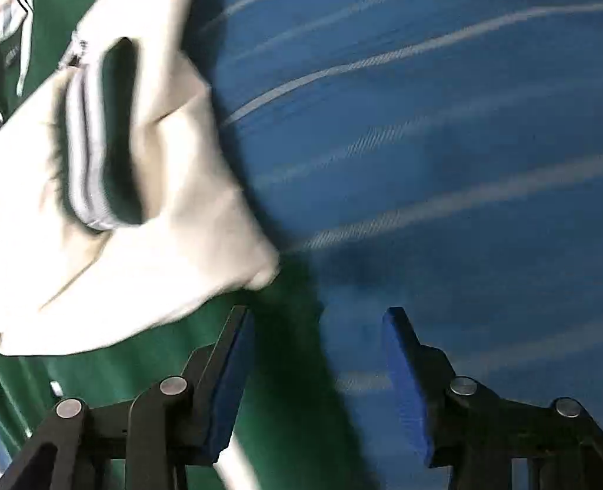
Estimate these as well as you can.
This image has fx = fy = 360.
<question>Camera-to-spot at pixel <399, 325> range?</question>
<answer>10.6 cm</answer>
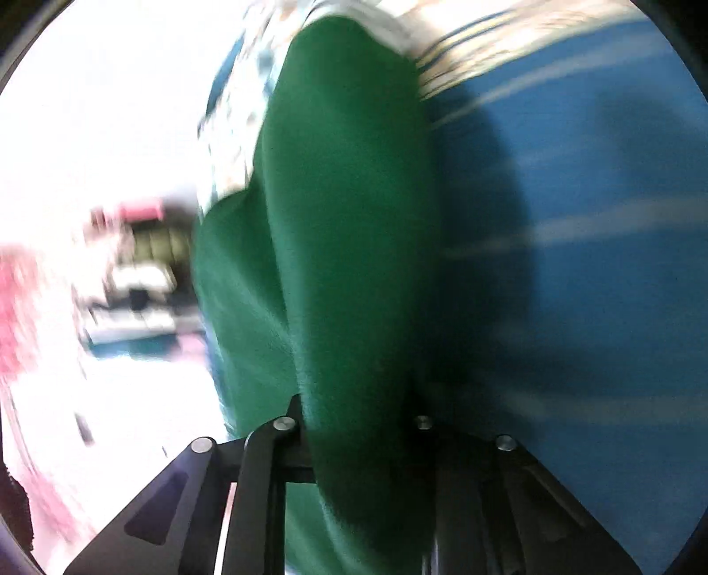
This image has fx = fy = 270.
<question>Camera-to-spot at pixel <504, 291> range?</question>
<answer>8.3 cm</answer>
